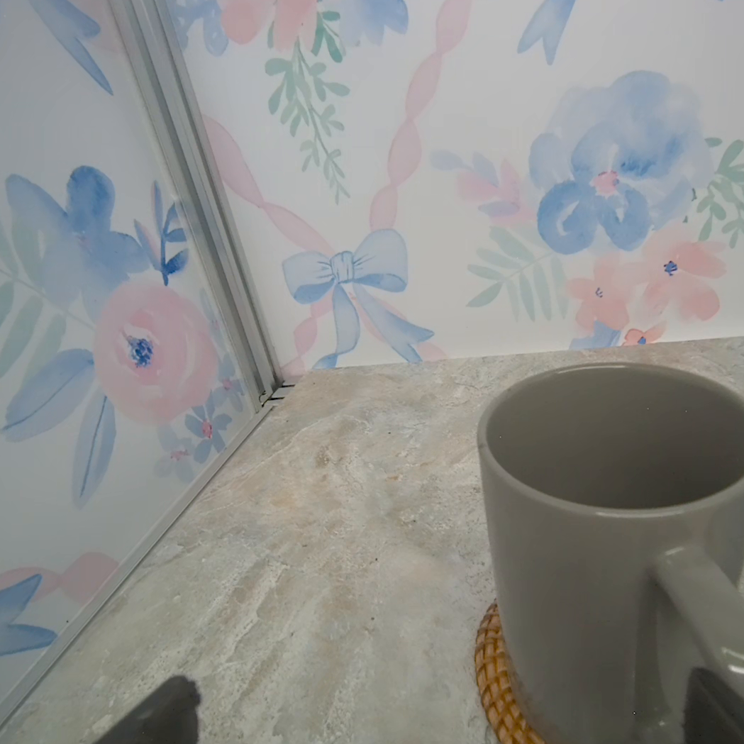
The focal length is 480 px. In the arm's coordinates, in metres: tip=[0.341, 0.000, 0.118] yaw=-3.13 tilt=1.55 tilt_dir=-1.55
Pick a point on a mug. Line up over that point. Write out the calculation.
Mug: at (611, 552)
Where the gripper would land: below the picture
Gap right in the picture ~ 0.045 m
Gap up in the picture ~ 0.028 m
Picture right, in the arm's axes = (cos(yaw), sin(yaw)) = (cos(-3.13), sin(-3.13)) = (-1.000, -0.012)
Picture up, in the arm's axes = (-sin(yaw), cos(yaw)) = (0.012, -1.000)
Move = gap right * picture right + gap up * picture up = 0.045 * (-1.000, -0.012) + 0.028 * (0.012, -1.000) = (-0.045, -0.029) m
New position = tip + move = (0.341, 0.000) + (-0.045, -0.029) = (0.296, -0.029) m
Distance to move = sqrt((-0.045)**2 + (-0.029)**2) = 0.054 m
Lined up before the move (within 0.02 m)? 0.054 >= 0.02, so no
